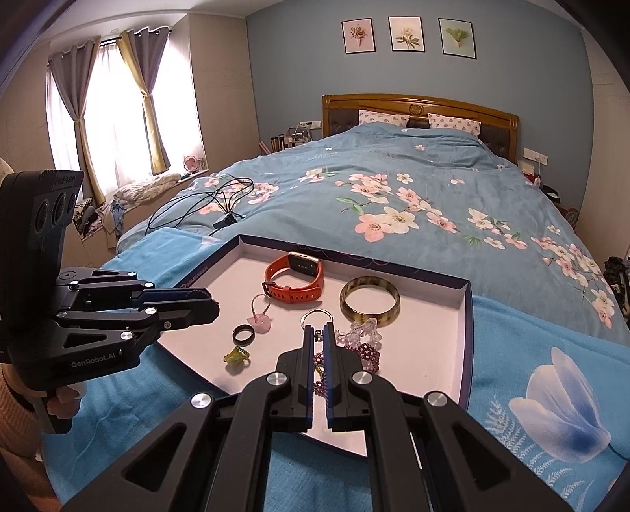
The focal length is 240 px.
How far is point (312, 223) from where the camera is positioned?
50.9 centimetres

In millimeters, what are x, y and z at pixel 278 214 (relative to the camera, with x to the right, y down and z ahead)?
(-88, -138, 552)

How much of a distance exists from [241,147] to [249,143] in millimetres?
128

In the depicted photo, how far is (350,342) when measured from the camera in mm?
198

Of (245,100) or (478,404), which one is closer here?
(478,404)

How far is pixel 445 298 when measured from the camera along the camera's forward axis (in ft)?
0.757

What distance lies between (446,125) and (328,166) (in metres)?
1.293

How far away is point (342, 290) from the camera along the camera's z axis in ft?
0.830

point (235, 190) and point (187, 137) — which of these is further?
point (187, 137)

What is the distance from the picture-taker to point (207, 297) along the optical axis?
6.42 inches

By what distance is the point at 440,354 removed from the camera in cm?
18.8

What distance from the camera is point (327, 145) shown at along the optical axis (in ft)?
4.670

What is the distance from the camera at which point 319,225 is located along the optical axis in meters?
0.501

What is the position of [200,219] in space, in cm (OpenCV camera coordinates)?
(-38.1, -17.5, 71.6)

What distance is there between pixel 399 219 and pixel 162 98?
2643 millimetres

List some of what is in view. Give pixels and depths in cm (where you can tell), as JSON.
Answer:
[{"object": "black ring", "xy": [243, 335]}, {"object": "pink charm", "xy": [260, 324], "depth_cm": 22.7}, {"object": "silver key ring", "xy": [317, 315]}]

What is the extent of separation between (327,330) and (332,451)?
9.1 cm

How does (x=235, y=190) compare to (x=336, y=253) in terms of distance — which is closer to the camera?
(x=336, y=253)
